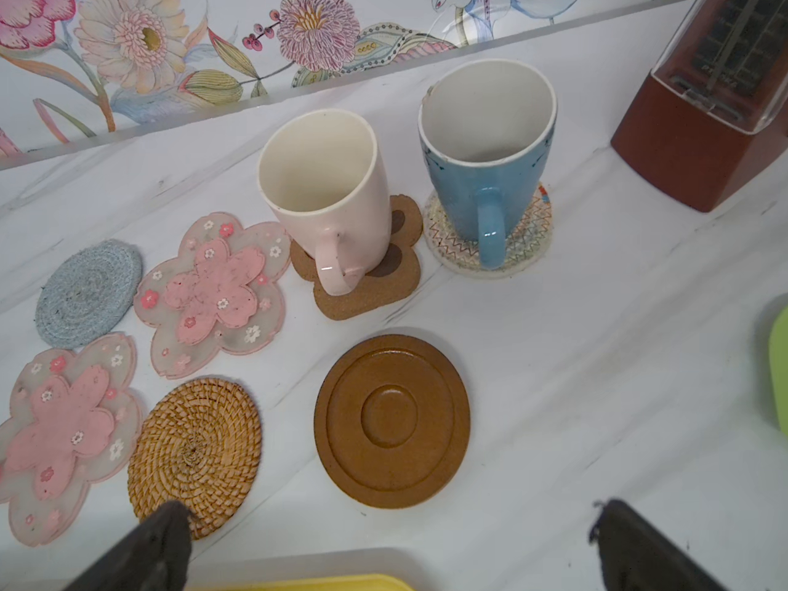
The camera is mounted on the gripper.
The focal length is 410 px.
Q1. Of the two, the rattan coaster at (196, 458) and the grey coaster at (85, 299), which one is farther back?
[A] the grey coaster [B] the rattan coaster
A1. [A] the grey coaster

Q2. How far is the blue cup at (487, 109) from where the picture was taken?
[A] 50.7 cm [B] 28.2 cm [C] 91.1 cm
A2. [B] 28.2 cm

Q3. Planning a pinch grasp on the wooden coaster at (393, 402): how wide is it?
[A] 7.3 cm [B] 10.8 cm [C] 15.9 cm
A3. [B] 10.8 cm

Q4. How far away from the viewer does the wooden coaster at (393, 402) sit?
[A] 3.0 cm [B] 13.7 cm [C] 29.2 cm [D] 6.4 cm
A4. [C] 29.2 cm

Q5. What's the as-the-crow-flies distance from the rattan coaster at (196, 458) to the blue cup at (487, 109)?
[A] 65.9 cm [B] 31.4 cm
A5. [B] 31.4 cm

